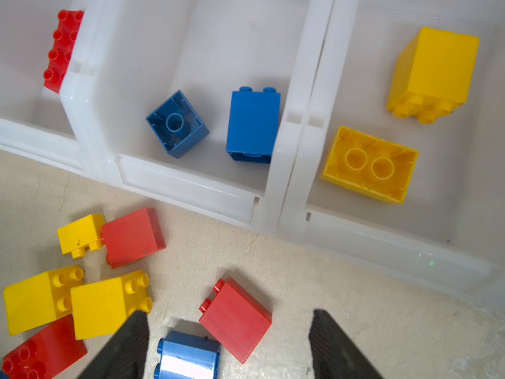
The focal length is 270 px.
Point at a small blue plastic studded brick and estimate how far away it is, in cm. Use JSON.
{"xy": [187, 368], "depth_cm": 18.1}
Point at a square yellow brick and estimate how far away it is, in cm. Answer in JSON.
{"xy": [436, 62], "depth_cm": 15.8}
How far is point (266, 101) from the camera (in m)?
0.173
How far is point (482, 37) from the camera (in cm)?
18.5
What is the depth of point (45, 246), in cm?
22.9
